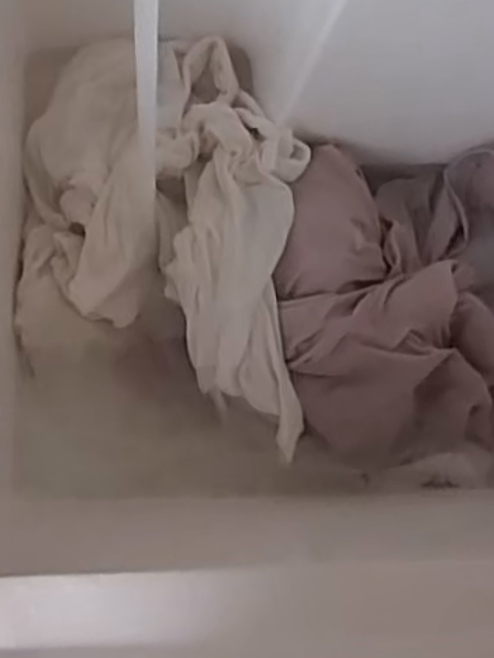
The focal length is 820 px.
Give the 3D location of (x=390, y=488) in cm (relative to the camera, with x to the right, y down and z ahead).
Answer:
(9.7, 10.8, 58.6)

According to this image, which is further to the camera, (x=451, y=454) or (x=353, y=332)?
(x=451, y=454)

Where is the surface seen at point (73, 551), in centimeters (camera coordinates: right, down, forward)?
(-11.9, 15.1, 56.6)

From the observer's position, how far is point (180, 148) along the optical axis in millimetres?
563

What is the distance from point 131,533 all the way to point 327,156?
29.4 cm

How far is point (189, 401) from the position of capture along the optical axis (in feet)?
1.883

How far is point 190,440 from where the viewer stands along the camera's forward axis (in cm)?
57.4

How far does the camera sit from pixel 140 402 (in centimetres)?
57.6

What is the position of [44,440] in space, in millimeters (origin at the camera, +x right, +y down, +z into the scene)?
(-141, 77, 567)

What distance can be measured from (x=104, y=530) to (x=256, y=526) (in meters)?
0.104

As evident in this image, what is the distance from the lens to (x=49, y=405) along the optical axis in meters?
0.568

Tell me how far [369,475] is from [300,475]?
1.94 inches

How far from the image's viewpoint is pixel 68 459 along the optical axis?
570mm

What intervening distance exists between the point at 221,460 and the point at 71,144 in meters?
0.246

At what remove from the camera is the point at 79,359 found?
57.0 centimetres

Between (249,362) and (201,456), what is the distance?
0.087 meters

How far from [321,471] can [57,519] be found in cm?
18.4

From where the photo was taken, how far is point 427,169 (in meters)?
0.634

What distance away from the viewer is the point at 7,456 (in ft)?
1.835
